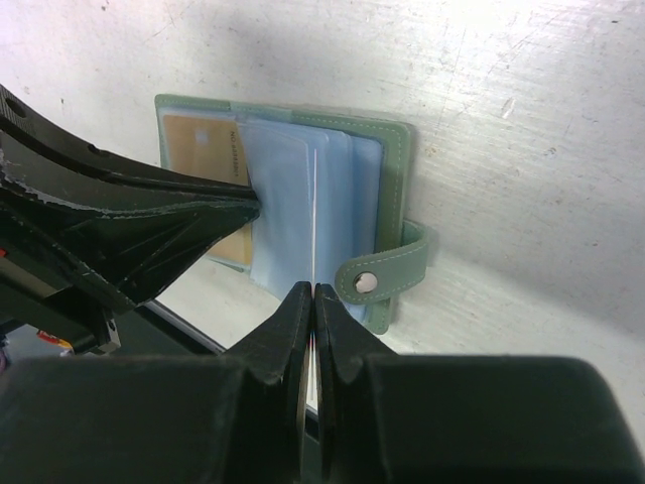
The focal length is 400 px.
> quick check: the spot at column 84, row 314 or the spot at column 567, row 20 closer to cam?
The spot at column 567, row 20, by the look of it.
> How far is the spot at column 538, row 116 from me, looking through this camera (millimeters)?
Its depth is about 134 millimeters.
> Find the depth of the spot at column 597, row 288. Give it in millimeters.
Close to 144 millimeters.
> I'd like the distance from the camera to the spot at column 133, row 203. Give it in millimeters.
Maybe 158 millimeters.
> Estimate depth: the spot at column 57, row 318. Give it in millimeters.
I'd estimate 154 millimeters.
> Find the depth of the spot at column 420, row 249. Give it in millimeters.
About 161 millimeters from the camera.
